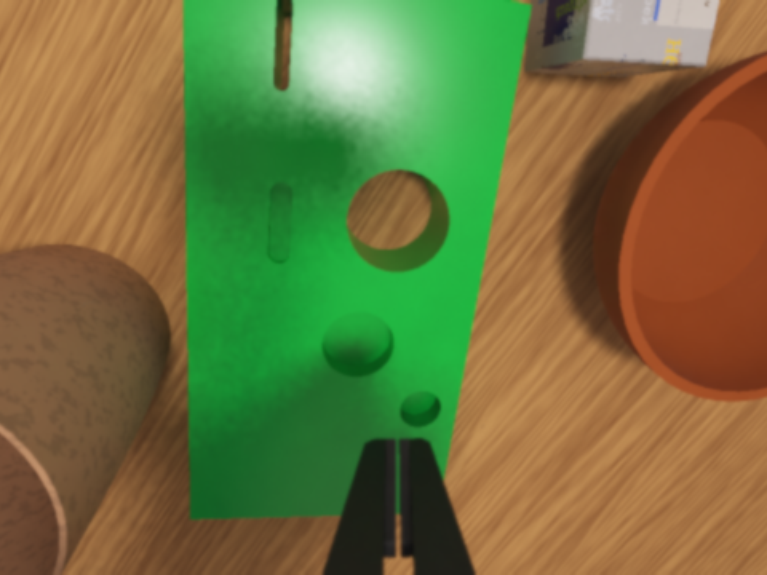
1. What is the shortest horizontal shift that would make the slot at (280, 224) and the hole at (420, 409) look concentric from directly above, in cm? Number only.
10
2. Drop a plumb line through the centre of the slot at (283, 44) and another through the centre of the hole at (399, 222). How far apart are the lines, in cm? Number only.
7
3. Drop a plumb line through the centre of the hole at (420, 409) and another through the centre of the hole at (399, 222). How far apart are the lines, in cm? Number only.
8
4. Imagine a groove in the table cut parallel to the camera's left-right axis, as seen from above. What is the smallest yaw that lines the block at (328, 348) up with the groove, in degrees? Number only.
83
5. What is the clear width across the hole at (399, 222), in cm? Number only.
4
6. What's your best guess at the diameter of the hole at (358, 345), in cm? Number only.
3
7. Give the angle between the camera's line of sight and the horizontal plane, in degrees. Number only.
70
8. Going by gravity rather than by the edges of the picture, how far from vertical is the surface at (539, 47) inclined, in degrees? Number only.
0
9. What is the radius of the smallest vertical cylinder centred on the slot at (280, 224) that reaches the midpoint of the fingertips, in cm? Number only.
5
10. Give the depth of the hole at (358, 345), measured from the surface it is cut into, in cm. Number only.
1
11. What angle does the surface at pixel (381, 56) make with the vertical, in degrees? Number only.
90
